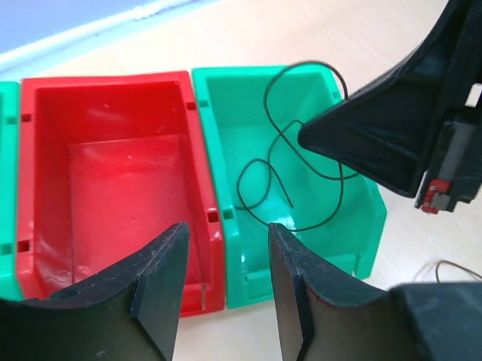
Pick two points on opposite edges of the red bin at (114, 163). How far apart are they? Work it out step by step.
Actual size ≈ 12.0 cm
Edges: (19, 194), (214, 194)
Size in pixels = 214 − 19 = 195 px
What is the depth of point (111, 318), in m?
0.062
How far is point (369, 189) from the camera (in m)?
0.246
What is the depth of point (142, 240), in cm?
27.9
